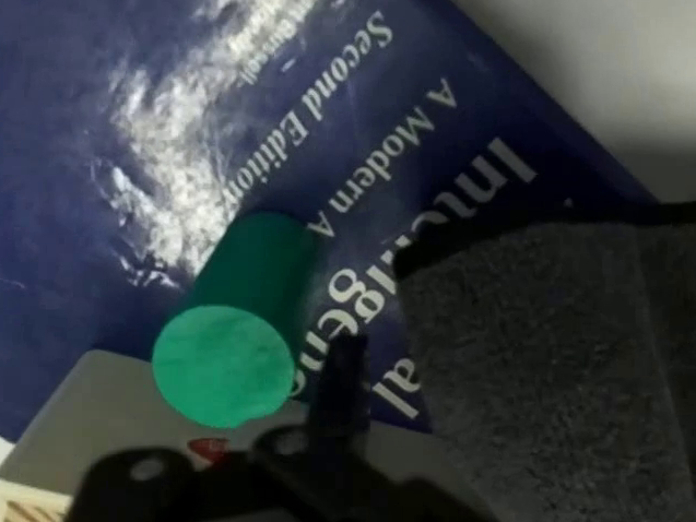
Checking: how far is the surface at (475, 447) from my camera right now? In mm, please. I'd estimate 190 mm.
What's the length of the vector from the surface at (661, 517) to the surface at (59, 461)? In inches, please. roughly 5.7 in
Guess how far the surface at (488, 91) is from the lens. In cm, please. Looks like 20.6 cm.
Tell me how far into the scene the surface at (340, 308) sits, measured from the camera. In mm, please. I'd say 233 mm.
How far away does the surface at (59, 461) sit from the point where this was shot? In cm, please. It's about 20.4 cm away.
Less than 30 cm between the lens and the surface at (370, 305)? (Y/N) Y.
